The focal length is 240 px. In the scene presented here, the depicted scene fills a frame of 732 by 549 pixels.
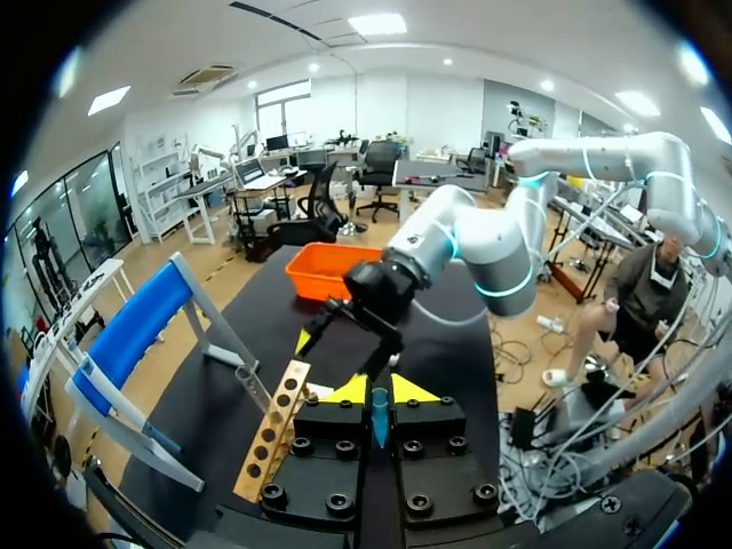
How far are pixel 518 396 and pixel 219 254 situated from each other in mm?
3103

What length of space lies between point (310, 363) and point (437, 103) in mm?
5238

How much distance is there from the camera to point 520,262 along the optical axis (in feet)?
0.972

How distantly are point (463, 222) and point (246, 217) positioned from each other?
8.805ft

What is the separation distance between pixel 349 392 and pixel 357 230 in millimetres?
2614

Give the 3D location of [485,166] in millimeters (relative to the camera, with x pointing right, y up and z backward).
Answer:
(2096, 2360, -4022)

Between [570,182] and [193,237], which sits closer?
[193,237]

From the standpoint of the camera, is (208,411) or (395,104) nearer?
(208,411)

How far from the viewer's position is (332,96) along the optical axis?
400.1 cm

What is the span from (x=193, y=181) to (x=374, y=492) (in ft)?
17.150

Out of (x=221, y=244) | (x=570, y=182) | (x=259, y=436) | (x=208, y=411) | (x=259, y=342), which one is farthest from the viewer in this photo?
(x=570, y=182)

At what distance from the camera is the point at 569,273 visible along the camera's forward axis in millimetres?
2148

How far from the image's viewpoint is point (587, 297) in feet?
5.785

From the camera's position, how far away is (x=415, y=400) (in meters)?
0.089

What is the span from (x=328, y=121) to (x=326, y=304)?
5520 millimetres

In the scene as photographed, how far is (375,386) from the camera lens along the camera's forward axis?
0.429m

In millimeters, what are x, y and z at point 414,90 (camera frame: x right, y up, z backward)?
(724, 3942, -3680)

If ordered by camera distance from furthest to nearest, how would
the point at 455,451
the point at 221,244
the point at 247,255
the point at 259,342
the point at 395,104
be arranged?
the point at 395,104 > the point at 221,244 > the point at 247,255 > the point at 259,342 > the point at 455,451

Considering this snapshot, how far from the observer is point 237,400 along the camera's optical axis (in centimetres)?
37.7

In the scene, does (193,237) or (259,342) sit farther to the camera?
(193,237)

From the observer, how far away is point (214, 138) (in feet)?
11.977

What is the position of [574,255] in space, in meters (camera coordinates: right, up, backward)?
(2.697, 0.428, -2.525)

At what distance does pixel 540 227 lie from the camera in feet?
1.237
